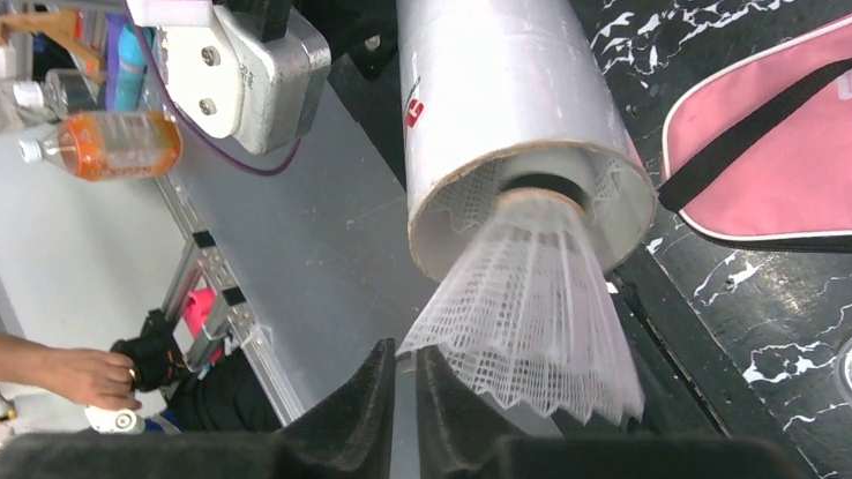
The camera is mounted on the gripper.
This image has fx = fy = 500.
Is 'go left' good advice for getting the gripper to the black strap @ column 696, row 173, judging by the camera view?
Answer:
no
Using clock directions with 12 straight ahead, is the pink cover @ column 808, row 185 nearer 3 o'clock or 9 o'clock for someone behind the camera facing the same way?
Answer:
3 o'clock
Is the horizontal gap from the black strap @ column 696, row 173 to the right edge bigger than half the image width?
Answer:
no
